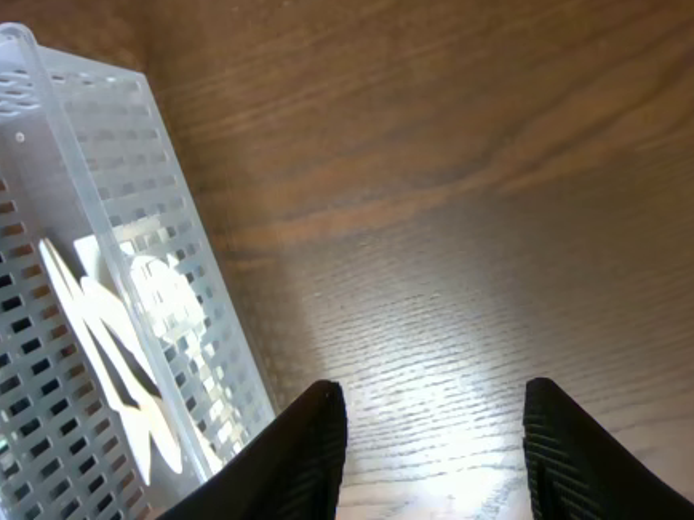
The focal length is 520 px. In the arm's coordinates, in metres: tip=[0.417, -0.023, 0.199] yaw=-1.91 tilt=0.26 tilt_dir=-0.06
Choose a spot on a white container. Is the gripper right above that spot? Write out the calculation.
White container: pixel (51, 173)
Going straight down, the gripper lands at: (453, 226)
Gap right in the picture: about -0.244 m
Gap up in the picture: about 0.027 m
Picture right, in the arm's axes = (cos(yaw), sin(yaw)) = (cos(-1.91), sin(-1.91)) = (-0.333, -0.943)
Picture up, in the arm's axes = (-sin(yaw), cos(yaw)) = (0.943, -0.333)
Move = gap right * picture right + gap up * picture up = -0.244 * (-0.333, -0.943) + 0.027 * (0.943, -0.333) = (0.107, 0.221) m
Target = tip + move = (0.417, -0.023) + (0.107, 0.221) = (0.524, 0.198) m
Distance to move = sqrt(0.107^2 + 0.221^2) = 0.246 m
Lined up (within 0.02 m)? 0.246 >= 0.02, so no
